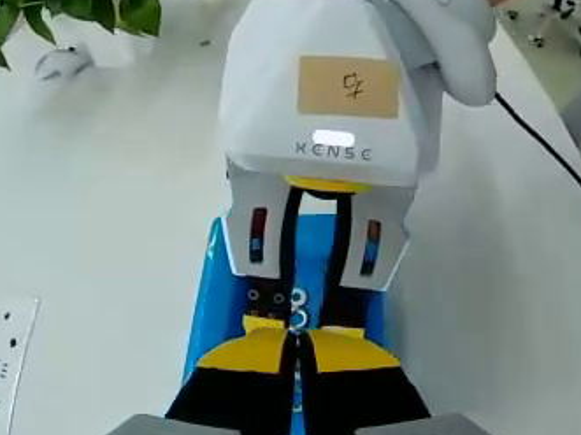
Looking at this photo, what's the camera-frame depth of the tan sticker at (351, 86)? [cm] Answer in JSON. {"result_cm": 9.1}
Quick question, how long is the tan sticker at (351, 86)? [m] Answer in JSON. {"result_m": 0.026}
